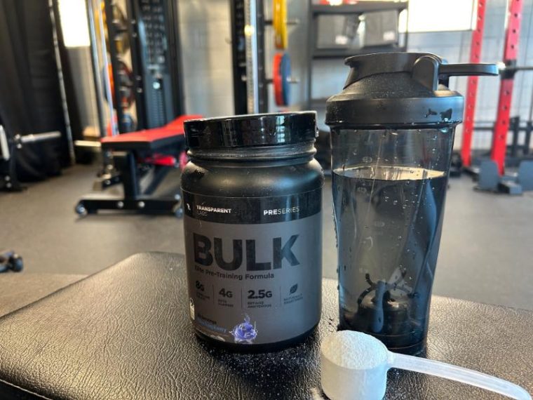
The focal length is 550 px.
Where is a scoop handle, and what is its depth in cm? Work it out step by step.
Position in the image: (459, 375)
Opposite edges: (390, 357), (530, 395)
Size in pixels = √((530 − 390)² + (395 − 357)²) = 145 px
Real size ≈ 10.0 cm
Depth = focal length × real size ÷ size in pixels = 550 × 10.0 ÷ 145 = 37.9 cm
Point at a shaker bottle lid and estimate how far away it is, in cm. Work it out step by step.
Position in the image: (400, 90)
Opposite edges: (327, 102), (496, 74)
Size in pixels = √((496 − 327)² + (102 − 74)²) = 171 px
Real size ≈ 11.9 cm
Depth = focal length × real size ÷ size in pixels = 550 × 11.9 ÷ 171 = 38.3 cm
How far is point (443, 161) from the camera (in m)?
0.429
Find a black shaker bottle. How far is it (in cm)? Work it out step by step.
Position in the image: (391, 187)
Opposite edges: (383, 341), (402, 52)
Size in pixels = √((402 − 383)² + (341 − 52)²) = 290 px
Real size ≈ 22.7 cm
Depth = focal length × real size ÷ size in pixels = 550 × 22.7 ÷ 290 = 43.1 cm
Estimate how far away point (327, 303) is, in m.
0.526
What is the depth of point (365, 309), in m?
0.447
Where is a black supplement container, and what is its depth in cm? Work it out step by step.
Position in the image: (253, 229)
Opposite edges: (251, 116), (255, 349)
Size in pixels = √((255 − 251)² + (349 − 116)²) = 233 px
Real size ≈ 17.2 cm
Depth = focal length × real size ÷ size in pixels = 550 × 17.2 ÷ 233 = 40.6 cm
